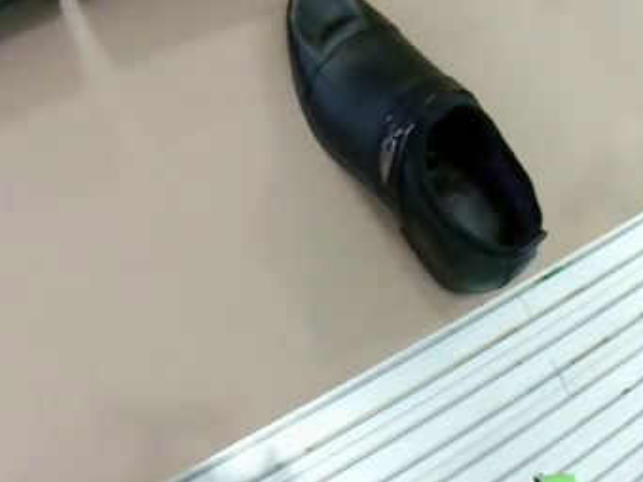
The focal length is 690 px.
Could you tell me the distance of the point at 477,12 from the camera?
574 mm

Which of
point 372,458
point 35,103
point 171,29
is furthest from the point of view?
point 372,458

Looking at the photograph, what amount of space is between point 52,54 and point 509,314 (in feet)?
1.581

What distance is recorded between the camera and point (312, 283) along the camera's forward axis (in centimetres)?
49.3

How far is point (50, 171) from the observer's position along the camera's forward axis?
1.556 feet

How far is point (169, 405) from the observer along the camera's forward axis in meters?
0.455

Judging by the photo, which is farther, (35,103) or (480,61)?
(480,61)

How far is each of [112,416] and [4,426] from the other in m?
0.078

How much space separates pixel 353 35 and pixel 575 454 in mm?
464

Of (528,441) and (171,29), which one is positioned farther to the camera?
(528,441)

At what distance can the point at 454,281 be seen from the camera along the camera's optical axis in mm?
477

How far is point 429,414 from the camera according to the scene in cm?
63.0

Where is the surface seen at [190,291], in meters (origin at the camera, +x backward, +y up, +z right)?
(-0.475, -0.034, -0.091)

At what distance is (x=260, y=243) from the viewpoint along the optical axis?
492 mm

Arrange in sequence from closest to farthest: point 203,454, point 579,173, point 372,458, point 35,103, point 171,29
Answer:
point 203,454 < point 35,103 < point 171,29 < point 579,173 < point 372,458

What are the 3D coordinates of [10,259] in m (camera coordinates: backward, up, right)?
(-0.455, -0.009, -0.220)

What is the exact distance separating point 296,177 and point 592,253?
366 mm

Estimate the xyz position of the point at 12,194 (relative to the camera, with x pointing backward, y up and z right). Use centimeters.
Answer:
(-46.5, 3.7, -22.3)

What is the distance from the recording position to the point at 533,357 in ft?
2.170

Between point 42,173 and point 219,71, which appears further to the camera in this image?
point 219,71

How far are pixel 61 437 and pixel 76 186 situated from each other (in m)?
0.177

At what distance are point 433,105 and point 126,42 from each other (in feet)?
0.792

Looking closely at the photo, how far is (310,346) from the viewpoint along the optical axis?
1.584 feet
